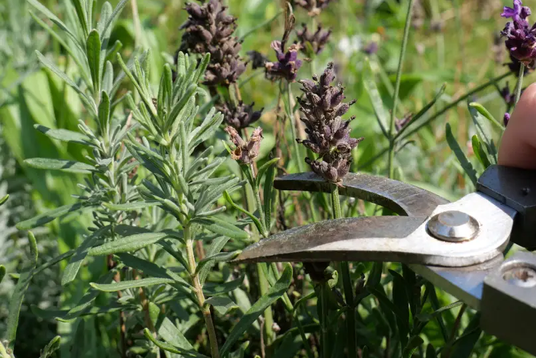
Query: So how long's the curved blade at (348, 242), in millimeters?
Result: 54 millimeters
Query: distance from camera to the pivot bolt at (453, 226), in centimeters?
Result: 27.2 centimeters
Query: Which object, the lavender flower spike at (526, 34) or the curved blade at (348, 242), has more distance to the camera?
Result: the lavender flower spike
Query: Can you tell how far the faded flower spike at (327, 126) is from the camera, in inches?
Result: 11.3 inches
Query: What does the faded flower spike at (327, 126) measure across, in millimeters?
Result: 15 millimeters
